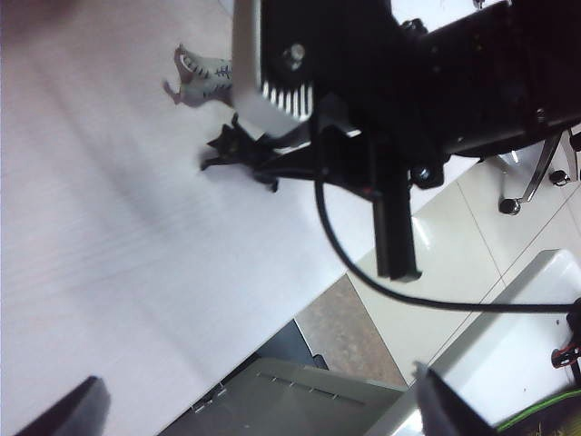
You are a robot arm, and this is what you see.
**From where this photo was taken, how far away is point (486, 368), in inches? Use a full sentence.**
Measured from the camera, point (486, 368) is 14.9 inches away.

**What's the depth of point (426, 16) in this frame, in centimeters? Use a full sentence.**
The range from the camera to point (426, 16) is 37.8 centimeters.

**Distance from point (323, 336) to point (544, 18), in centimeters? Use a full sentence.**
Point (544, 18) and point (323, 336) sit about 108.9 centimeters from each other.

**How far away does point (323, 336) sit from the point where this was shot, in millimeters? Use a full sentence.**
Measured from the camera, point (323, 336) is 1159 millimeters away.

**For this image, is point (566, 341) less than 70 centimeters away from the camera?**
yes

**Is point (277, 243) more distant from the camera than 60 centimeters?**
no

